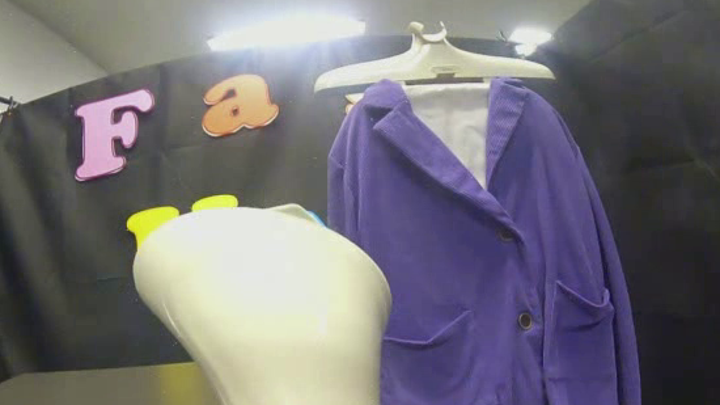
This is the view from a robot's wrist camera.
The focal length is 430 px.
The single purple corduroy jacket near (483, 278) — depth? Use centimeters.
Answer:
52.9cm
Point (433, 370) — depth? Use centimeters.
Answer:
48.7cm
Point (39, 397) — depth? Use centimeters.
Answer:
39.7cm
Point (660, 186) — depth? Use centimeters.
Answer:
86.6cm
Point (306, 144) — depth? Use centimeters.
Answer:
123.2cm
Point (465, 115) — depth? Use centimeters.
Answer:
62.0cm
